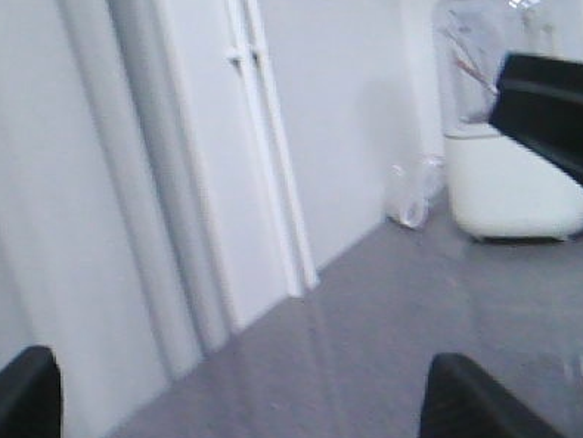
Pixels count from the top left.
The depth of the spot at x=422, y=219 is 124.7 centimetres.
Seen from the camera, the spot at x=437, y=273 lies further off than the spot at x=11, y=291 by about 33.4 centimetres.
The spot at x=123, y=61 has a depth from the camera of 82.3 centimetres.
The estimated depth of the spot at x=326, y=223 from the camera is 114.5 centimetres.
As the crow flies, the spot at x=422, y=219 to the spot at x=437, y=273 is 23.4 centimetres.
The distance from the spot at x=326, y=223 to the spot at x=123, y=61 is 44.9 centimetres.
